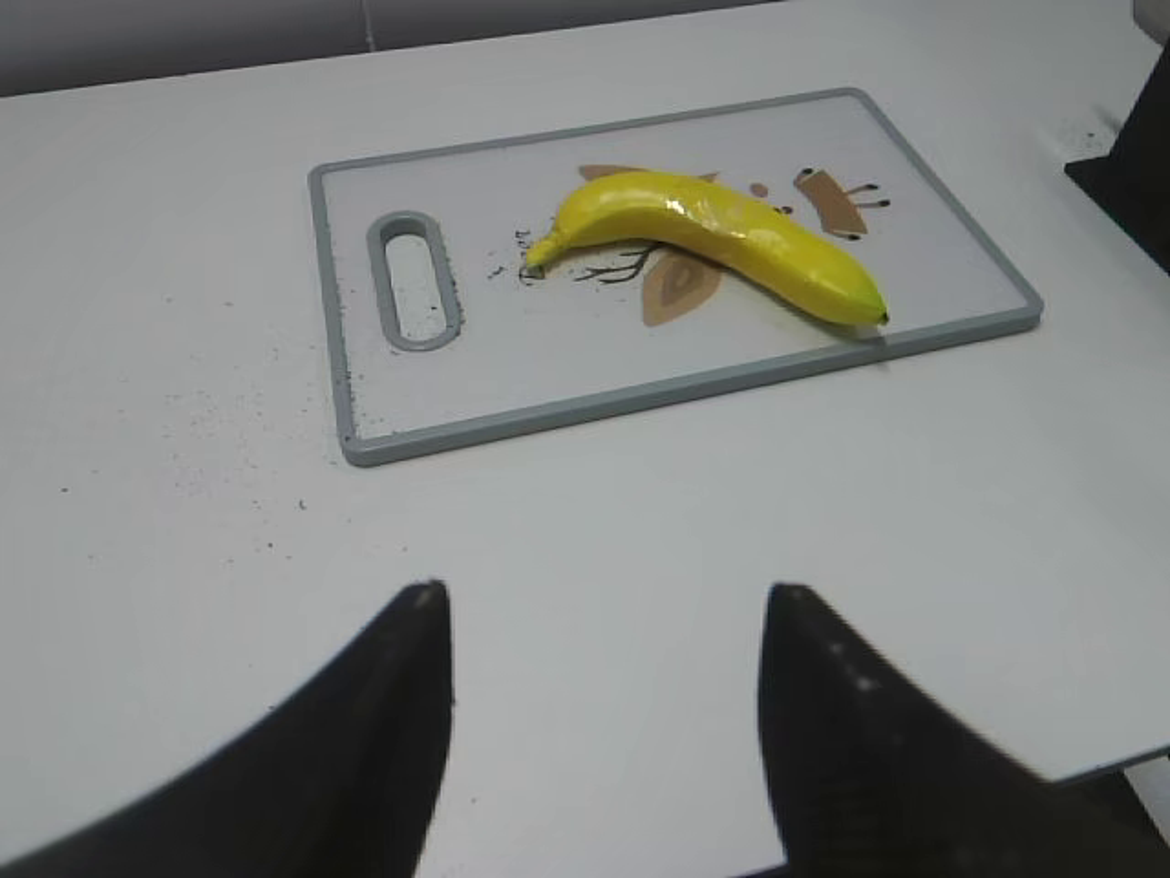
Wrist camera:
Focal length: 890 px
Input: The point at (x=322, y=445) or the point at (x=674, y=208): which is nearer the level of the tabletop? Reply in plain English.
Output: Of the point at (x=322, y=445) and the point at (x=674, y=208), the point at (x=322, y=445) is lower.
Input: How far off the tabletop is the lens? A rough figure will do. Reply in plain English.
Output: The lens's height over the tabletop is 322 millimeters.
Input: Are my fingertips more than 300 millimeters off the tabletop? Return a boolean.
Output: False.
